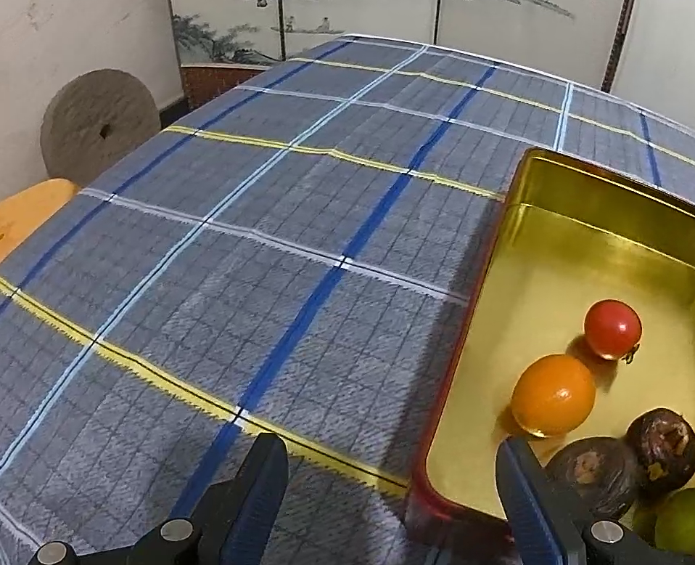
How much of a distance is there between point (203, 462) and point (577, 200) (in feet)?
0.90

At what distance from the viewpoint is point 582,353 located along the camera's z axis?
20.9cm

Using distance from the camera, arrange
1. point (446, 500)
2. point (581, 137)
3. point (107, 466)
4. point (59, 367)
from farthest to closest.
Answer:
point (581, 137)
point (59, 367)
point (107, 466)
point (446, 500)

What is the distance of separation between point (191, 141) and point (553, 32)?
2.705 ft

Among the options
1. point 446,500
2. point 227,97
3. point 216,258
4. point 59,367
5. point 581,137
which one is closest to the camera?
point 446,500

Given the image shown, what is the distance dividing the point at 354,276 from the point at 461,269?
6.2cm

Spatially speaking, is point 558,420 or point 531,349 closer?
point 558,420

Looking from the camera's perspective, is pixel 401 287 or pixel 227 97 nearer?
pixel 401 287

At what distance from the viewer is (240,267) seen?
0.849ft

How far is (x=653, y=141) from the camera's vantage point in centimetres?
40.6

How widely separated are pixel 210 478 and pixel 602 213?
0.29 meters

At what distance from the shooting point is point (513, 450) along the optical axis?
3.81 inches

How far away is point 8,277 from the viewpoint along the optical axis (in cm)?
26.4

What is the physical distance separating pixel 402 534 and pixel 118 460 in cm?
13.2

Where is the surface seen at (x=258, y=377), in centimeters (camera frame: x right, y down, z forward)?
(-4.3, 4.4, 20.7)

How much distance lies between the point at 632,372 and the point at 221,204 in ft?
0.93

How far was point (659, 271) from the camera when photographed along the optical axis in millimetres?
252

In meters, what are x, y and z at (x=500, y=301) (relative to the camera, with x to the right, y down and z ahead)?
(0.084, 0.010, 0.235)

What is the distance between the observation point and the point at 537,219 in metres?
0.28

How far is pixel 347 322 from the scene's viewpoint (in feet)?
0.75

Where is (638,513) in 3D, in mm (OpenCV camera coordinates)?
(128, 100, 146)

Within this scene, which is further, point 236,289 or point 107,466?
point 236,289

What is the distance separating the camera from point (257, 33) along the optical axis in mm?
1293
